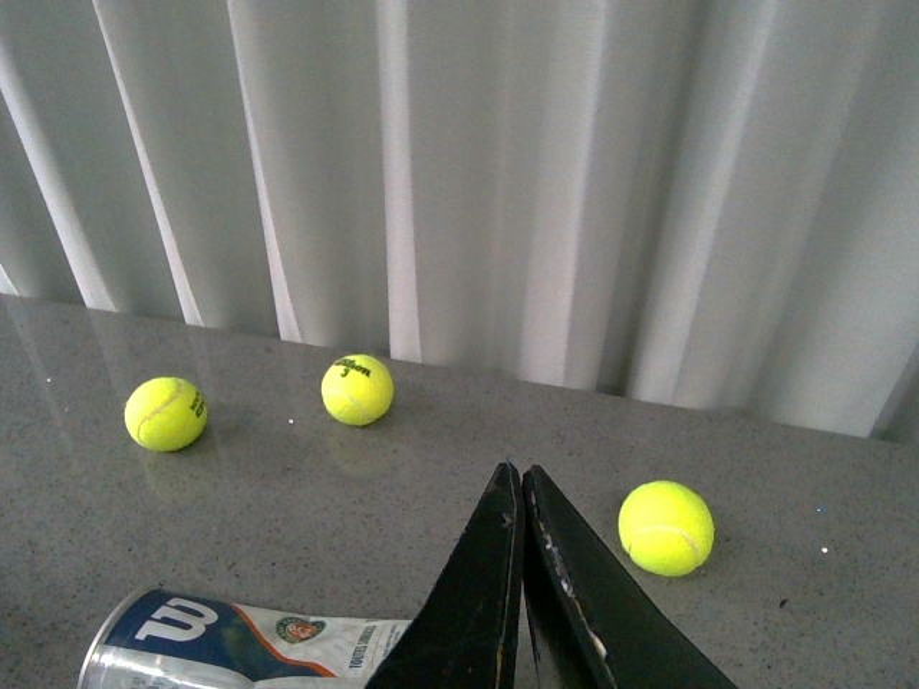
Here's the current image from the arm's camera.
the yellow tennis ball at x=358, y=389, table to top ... 6.4cm
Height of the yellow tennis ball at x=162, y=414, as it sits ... 6.2cm
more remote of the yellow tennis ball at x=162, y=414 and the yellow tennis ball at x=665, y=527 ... the yellow tennis ball at x=162, y=414
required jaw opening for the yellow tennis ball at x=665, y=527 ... 6.7cm
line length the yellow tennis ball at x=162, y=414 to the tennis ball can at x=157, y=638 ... 24.9cm
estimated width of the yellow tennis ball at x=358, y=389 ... 6.9cm
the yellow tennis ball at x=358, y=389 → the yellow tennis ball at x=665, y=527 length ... 29.4cm
